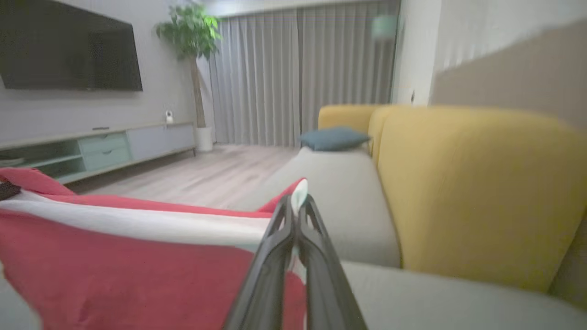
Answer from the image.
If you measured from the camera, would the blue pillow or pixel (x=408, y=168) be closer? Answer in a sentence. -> Pixel (x=408, y=168) is nearer.
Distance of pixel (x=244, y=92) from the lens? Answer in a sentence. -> It's about 3.88 m away.
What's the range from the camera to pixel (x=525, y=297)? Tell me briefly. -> Close to 0.39 m.
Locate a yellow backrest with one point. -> (x=472, y=183)
